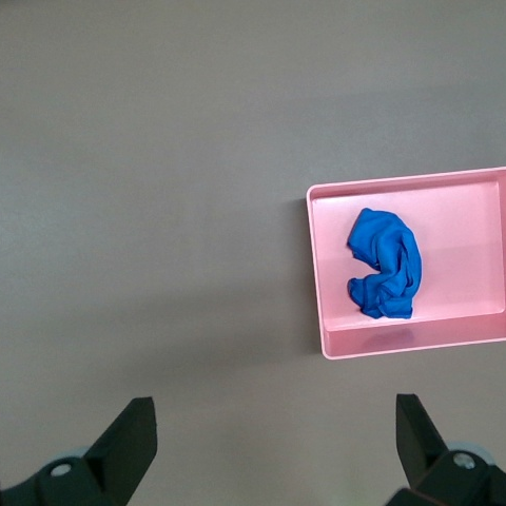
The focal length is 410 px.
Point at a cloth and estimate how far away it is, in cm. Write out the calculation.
Location: (381, 241)
Edge pixels: (384, 212), (384, 315)
Apparent size = 315 - 212 = 103 px
Physical size ≈ 15.9 cm
Distance = focal length × physical size / apparent size = 410 × 15.9 / 103 = 63.3 cm
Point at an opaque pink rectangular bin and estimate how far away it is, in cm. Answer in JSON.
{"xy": [474, 221], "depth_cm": 64.5}
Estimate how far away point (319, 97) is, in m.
0.623
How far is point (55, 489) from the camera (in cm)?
9.7
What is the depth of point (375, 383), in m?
0.672
